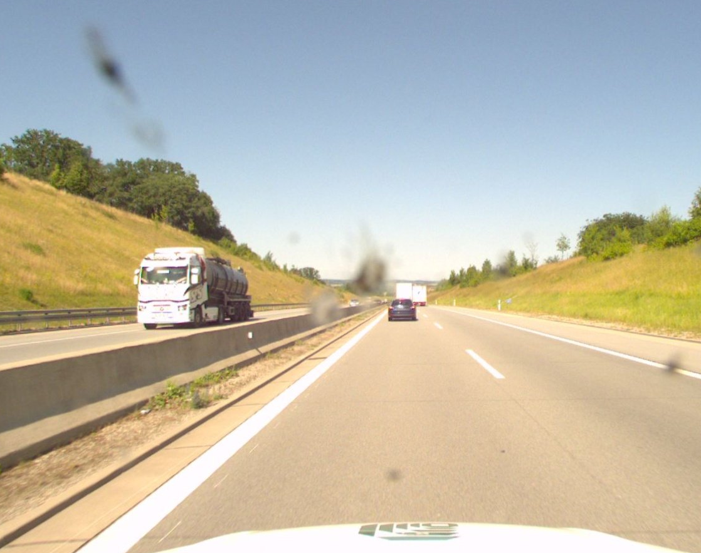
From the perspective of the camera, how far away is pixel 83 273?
4555 cm

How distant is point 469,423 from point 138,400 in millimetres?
4314

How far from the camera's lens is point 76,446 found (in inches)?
251

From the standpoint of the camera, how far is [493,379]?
35.6 ft

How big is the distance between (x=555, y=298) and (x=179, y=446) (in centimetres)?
4903

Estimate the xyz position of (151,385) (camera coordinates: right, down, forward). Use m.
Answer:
(-2.73, 1.51, 8.73)

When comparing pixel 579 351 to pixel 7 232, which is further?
pixel 7 232

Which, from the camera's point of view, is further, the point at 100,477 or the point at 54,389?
the point at 54,389

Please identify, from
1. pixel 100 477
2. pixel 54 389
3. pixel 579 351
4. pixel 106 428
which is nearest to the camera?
pixel 100 477

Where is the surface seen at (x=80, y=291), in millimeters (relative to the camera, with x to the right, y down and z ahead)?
(-17128, 1010, 40780)

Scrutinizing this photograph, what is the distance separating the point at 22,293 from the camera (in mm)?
33610

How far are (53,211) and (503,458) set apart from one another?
75.8 meters

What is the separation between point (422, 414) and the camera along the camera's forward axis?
775 centimetres

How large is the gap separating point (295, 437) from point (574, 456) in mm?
2959

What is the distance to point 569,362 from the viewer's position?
43.5 feet

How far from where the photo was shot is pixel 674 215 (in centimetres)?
5022

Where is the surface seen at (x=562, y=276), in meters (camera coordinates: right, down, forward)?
(22.93, 0.03, 63.42)

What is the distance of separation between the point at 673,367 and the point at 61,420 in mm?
11054

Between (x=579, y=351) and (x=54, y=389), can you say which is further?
(x=579, y=351)

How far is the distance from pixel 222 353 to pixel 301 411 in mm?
4489

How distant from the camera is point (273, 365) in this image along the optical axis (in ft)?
45.1

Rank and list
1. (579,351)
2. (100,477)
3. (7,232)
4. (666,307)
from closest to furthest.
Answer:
(100,477) < (579,351) < (666,307) < (7,232)

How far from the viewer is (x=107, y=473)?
552 cm
